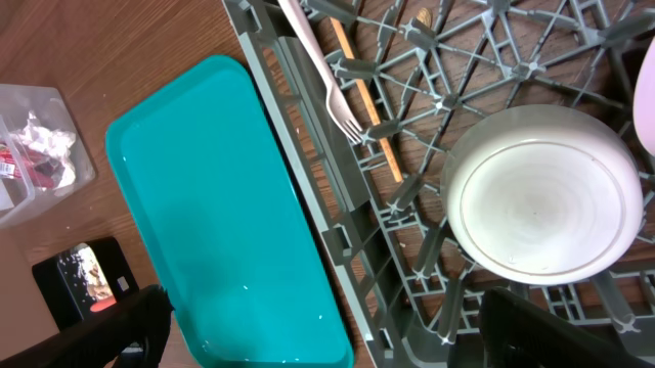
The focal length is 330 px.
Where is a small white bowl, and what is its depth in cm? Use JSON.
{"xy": [542, 195], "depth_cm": 18.7}
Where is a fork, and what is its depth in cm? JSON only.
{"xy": [340, 111], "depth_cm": 30.4}
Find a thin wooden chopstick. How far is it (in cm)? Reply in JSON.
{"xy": [346, 47], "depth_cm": 28.3}
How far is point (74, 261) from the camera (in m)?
0.656
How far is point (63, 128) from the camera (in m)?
0.524
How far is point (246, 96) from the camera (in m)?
0.377
